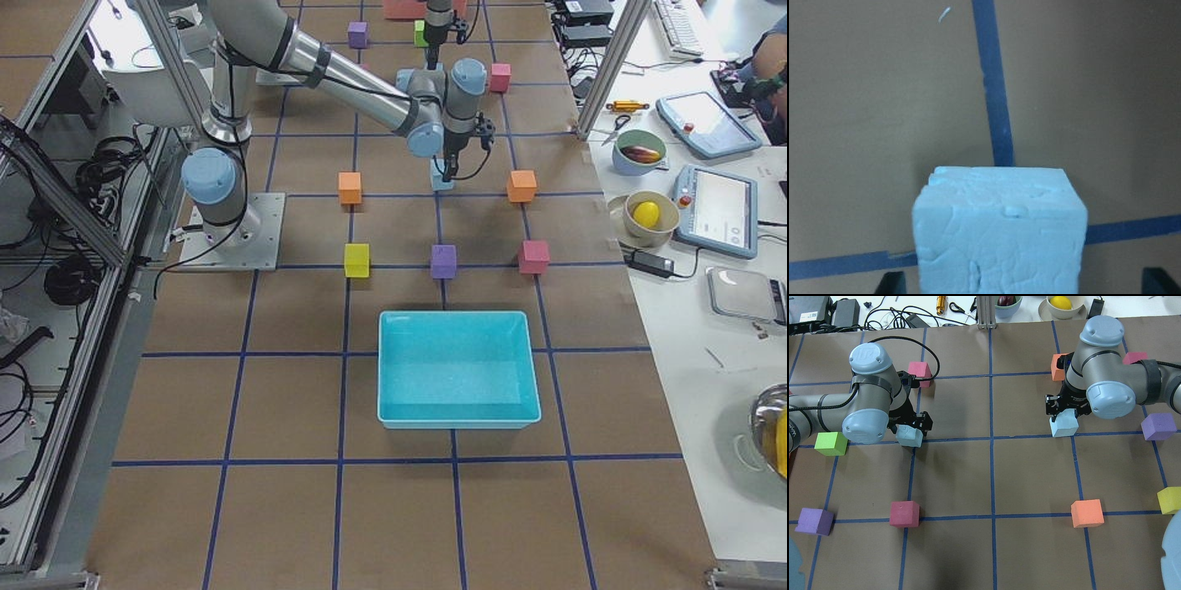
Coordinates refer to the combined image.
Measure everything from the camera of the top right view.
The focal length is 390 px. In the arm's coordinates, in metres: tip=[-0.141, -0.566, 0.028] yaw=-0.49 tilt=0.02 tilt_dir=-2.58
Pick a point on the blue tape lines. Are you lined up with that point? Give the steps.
Blue tape lines: pixel (987, 63)
Going straight down, the gripper lands at: (1021, 278)
Offset right in the picture ≈ -0.013 m
Offset up in the picture ≈ 0.090 m
Picture right, in the arm's axes = (cos(yaw), sin(yaw)) = (cos(-0.49), sin(-0.49)) = (0.882, -0.471)
Picture up, in the arm's axes = (-sin(yaw), cos(yaw)) = (0.471, 0.882)
Move = offset right · picture right + offset up · picture up = -0.013 · (0.882, -0.471) + 0.090 · (0.471, 0.882) = (0.031, 0.086) m
New position = tip + move = (-0.141, -0.566) + (0.031, 0.086) = (-0.110, -0.480) m
Distance to move = √(0.031² + 0.086²) = 0.091 m
Lined up (within 0.02 m)? 0.091 ≥ 0.02, so no
